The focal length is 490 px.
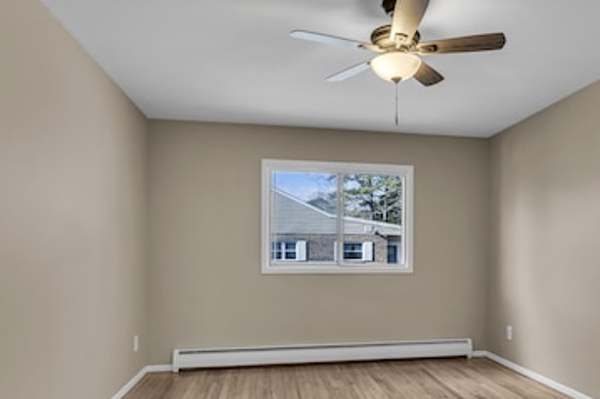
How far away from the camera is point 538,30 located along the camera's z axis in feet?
9.37

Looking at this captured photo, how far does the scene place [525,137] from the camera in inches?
181

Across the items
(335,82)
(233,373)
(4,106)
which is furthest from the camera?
(233,373)

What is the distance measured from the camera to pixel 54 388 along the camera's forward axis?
285 centimetres

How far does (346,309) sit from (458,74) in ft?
8.74

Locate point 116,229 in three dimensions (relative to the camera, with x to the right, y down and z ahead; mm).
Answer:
(-1389, 257, 4110)

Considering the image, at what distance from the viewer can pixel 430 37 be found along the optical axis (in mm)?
3098

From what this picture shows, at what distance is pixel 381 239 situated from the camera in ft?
17.5

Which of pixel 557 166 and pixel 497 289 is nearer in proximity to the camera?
pixel 557 166

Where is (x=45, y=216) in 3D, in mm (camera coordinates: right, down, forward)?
(-1312, 108, 2866)

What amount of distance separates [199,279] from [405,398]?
2.38 m

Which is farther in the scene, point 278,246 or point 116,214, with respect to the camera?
point 278,246

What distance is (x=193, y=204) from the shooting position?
5154 millimetres

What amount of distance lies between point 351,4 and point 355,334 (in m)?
3.42

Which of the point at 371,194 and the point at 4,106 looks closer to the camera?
the point at 4,106

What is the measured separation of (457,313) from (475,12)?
3.45m

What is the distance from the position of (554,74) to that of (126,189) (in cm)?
350

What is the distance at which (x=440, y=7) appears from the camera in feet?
8.83

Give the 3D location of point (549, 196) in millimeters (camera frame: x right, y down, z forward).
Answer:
(2221, -35, 4135)

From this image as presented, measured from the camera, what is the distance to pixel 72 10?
9.92 feet

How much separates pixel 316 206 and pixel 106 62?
2.40 m

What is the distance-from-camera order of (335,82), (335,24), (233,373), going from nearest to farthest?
(335,24)
(335,82)
(233,373)

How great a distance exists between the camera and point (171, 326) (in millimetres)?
4996
